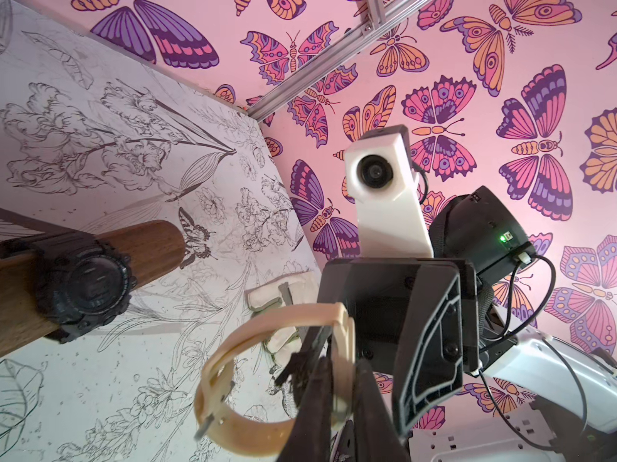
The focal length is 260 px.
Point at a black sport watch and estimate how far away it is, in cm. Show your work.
Location: (85, 281)
Edges: (49, 234), (105, 324)
Apparent span = √((105 - 49)² + (324 - 234)²) = 106 px
True span ≈ 6.7 cm
Distance from the camera = focal length · true span / apparent span = 260 · 6.7 / 106 = 16.4 cm
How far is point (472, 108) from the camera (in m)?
0.61
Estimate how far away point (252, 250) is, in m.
0.49
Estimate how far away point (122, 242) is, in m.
0.21
